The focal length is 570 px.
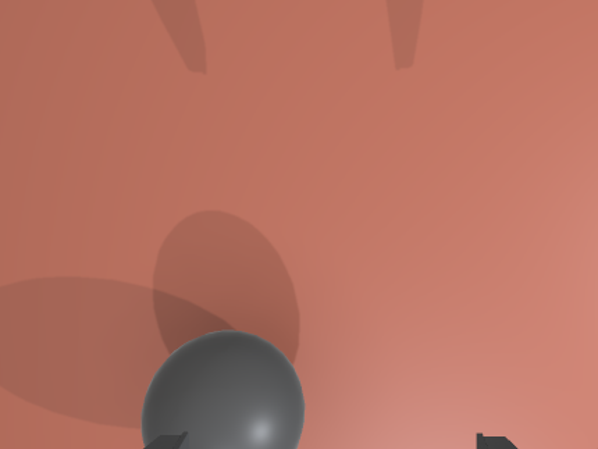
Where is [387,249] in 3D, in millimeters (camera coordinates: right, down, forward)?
(35, 10, 221)

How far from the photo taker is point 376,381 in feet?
0.759

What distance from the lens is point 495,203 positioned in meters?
0.212

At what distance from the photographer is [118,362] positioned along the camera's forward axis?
24.4 centimetres

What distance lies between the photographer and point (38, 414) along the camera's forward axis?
0.253 meters

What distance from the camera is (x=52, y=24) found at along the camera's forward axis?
8.74 inches

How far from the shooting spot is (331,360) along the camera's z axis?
0.762 feet

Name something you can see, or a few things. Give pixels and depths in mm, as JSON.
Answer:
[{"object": "ball", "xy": [227, 413], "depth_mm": 183}]

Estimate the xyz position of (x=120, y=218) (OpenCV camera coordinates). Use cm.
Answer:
(-7.1, -0.3, 23.3)

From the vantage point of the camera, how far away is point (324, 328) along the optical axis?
0.230 meters

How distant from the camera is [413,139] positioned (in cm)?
21.2
